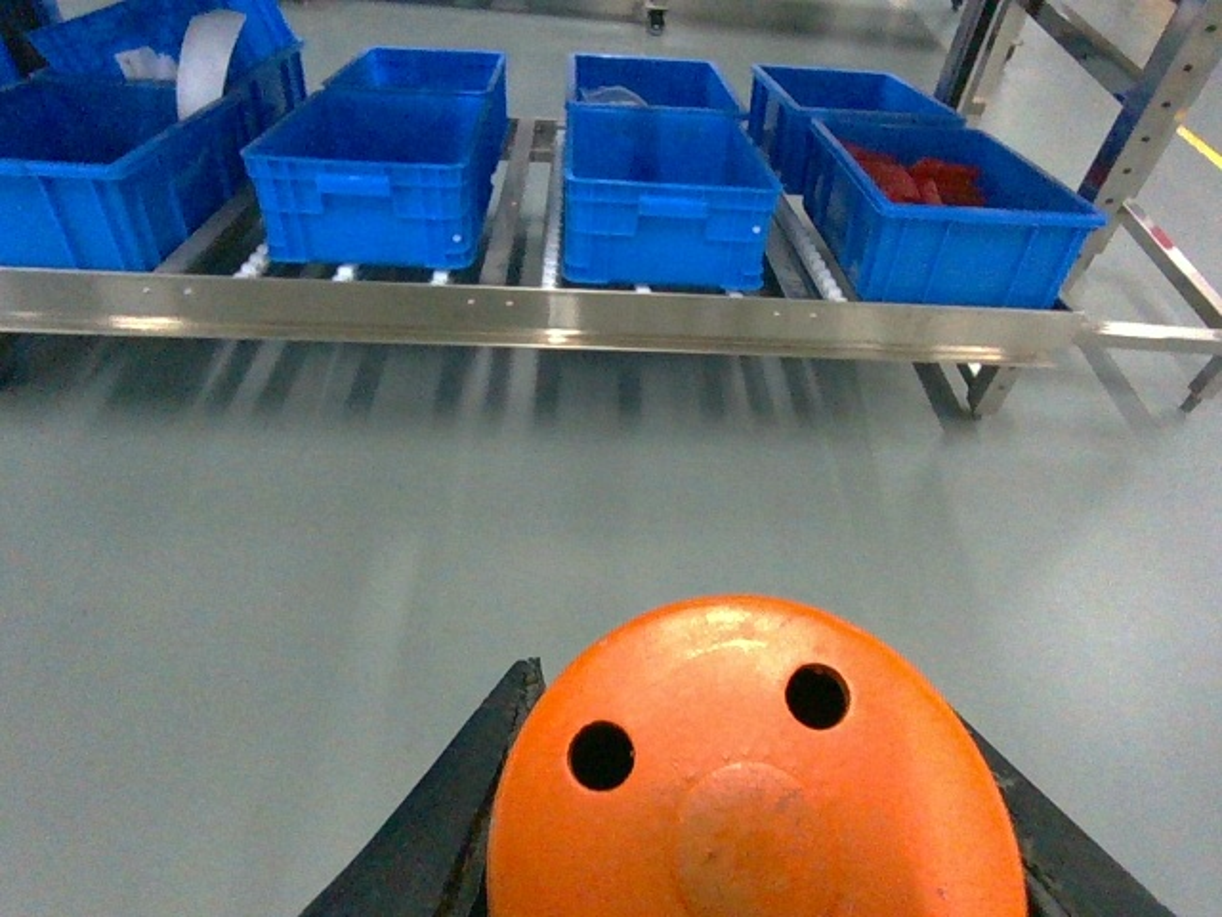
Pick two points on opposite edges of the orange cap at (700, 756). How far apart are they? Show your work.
Real size: about 4.4 cm
Opposite edges: (508, 756), (982, 756)
Size in pixels = 982 - 508 = 474 px
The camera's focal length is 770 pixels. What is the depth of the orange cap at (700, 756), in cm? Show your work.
Depth = focal length * real size / size in pixels = 770 * 4.4 / 474 = 7.1 cm
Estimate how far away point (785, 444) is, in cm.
147.6
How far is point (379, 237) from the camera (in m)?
1.186
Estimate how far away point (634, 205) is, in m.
1.139
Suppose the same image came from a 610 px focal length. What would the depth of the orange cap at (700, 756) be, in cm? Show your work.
Depth = focal length * real size / size in pixels = 610 * 4.4 / 474 = 5.7 cm
